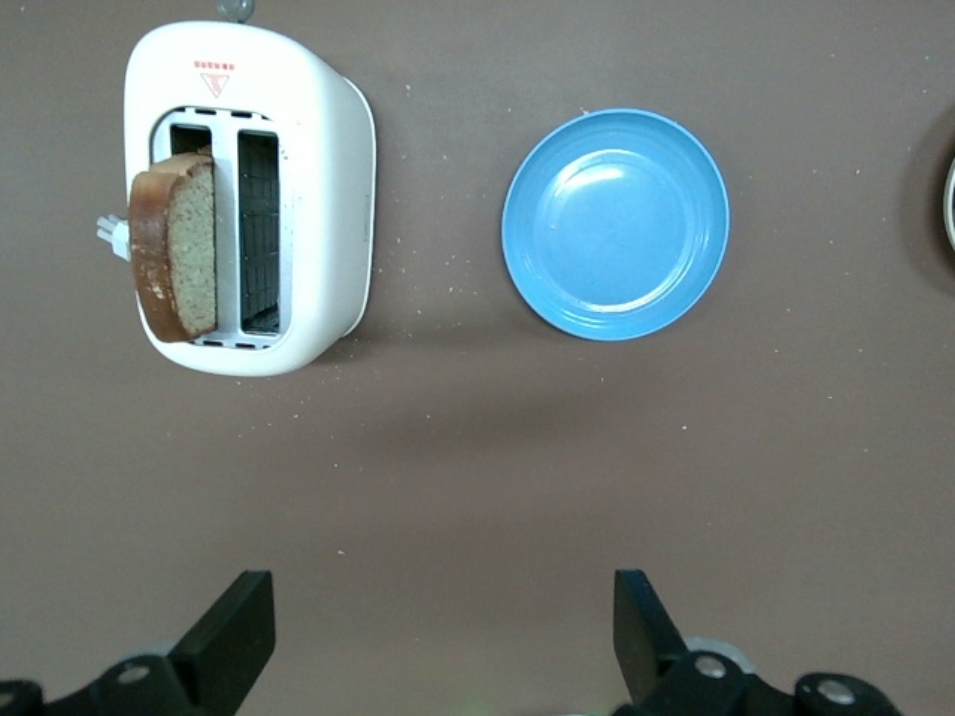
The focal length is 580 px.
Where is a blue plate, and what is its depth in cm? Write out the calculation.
Pixel: (615, 227)
Opposite edges: (616, 109), (616, 339)
Span in pixels = 339 - 109 = 230 px
Physical span ≈ 19.7 cm
Depth = focal length * physical span / span in pixels = 580 * 19.7 / 230 = 49.7 cm
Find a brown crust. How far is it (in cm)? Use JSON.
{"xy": [157, 185], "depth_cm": 30.7}
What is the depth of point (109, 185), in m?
0.513
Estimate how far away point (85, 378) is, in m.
0.561
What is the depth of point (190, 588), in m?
0.625
